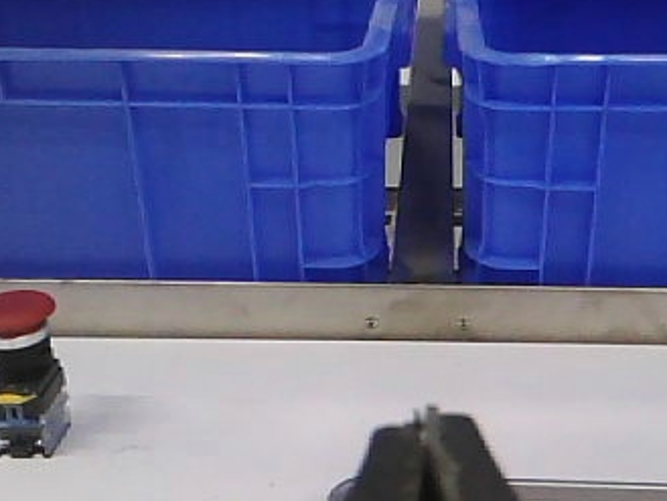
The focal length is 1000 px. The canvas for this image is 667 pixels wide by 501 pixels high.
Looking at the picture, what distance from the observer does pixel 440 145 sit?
0.79 meters

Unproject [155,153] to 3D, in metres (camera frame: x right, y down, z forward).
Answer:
(-0.102, -0.056, 0.581)

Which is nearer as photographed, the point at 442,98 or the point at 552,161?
the point at 552,161

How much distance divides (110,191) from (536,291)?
25.8cm

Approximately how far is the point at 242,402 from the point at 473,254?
165 millimetres

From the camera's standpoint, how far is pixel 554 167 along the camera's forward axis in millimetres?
558

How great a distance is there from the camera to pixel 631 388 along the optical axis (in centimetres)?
54.3

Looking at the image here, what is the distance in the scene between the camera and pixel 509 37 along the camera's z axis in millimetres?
816

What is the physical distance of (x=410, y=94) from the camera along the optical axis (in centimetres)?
90.6

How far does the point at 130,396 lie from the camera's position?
558 mm

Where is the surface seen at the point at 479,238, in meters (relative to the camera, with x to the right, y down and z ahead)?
(0.087, -0.007, 0.593)

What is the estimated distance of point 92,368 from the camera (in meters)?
0.59

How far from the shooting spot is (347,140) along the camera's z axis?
0.56 meters

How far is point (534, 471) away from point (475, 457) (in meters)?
0.39

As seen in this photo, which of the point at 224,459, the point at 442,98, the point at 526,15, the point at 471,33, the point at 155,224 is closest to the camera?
the point at 224,459

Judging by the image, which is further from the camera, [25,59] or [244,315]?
[244,315]

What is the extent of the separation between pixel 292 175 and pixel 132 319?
139 mm

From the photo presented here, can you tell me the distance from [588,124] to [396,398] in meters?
0.18

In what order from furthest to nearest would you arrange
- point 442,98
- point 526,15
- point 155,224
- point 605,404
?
point 442,98 → point 526,15 → point 155,224 → point 605,404

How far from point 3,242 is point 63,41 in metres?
0.30

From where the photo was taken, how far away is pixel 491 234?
58.7 cm

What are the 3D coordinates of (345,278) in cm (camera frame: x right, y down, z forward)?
(0.8, 1.7, 61.1)

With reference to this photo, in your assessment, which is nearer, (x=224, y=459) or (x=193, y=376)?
(x=224, y=459)
